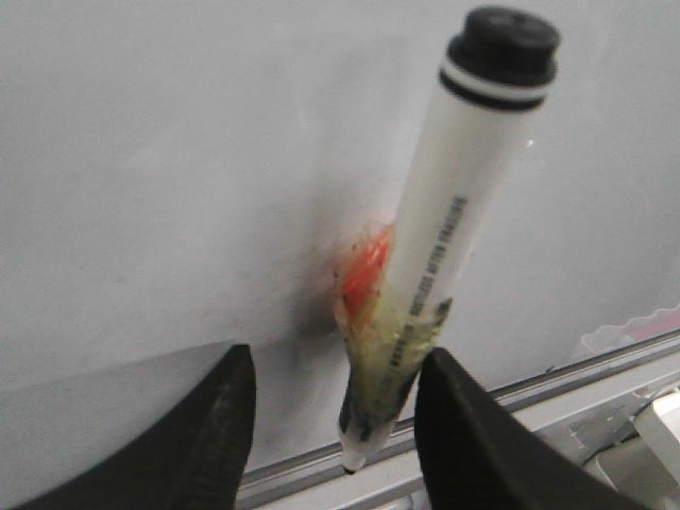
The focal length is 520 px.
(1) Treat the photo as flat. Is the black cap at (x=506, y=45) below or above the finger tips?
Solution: Above.
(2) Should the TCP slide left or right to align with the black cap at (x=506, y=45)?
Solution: Right.
